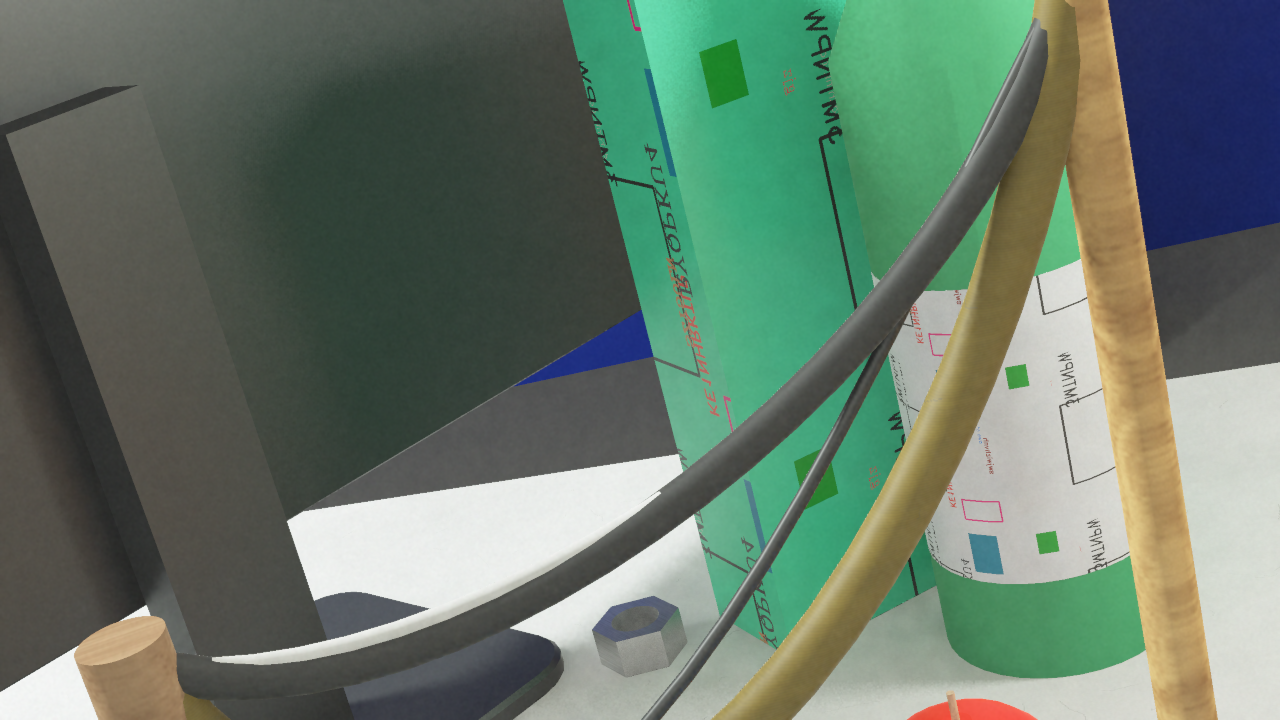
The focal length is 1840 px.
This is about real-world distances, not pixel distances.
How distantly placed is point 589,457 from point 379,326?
2006mm

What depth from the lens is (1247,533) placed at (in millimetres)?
741

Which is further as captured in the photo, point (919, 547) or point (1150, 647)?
point (919, 547)

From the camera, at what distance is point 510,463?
283.4 centimetres

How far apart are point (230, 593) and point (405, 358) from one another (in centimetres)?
13.8

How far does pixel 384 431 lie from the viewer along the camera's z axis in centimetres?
78.7

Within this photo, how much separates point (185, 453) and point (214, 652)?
3.08 inches

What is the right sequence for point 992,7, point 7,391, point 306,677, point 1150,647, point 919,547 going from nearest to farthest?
point 306,677 → point 1150,647 → point 992,7 → point 7,391 → point 919,547

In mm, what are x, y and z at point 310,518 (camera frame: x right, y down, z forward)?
(-178, 85, 994)

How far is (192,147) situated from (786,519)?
15.59 inches

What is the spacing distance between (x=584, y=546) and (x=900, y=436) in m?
0.38

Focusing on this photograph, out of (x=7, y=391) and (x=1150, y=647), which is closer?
(x=1150, y=647)

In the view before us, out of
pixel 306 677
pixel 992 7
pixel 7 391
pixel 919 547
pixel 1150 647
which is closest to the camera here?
pixel 306 677

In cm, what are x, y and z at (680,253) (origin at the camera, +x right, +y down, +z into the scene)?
(1.5, -4.0, 68.5)

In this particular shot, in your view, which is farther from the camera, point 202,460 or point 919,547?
point 919,547

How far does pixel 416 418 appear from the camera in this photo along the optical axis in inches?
31.46

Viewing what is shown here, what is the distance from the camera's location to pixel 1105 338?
0.40m

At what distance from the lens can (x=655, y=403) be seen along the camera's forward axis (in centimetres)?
292.2

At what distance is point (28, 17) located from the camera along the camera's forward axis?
2.156 feet

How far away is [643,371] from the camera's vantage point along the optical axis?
3070 mm

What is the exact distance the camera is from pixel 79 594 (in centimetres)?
68.7

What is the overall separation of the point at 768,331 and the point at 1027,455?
11.0 centimetres

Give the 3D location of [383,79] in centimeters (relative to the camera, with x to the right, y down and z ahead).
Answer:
(-10.8, -11.8, 77.4)
